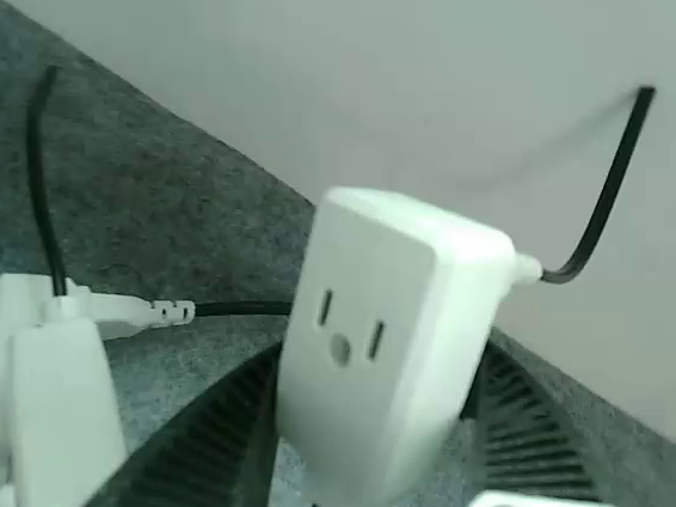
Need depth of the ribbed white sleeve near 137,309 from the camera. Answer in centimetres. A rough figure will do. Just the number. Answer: 17
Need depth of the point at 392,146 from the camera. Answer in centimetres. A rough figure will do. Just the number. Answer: 24
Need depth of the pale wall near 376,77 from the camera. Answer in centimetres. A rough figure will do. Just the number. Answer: 21
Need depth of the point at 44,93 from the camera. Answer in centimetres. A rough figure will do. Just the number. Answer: 22
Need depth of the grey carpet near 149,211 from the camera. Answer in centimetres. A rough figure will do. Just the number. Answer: 22
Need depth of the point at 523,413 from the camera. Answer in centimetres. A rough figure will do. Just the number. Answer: 9
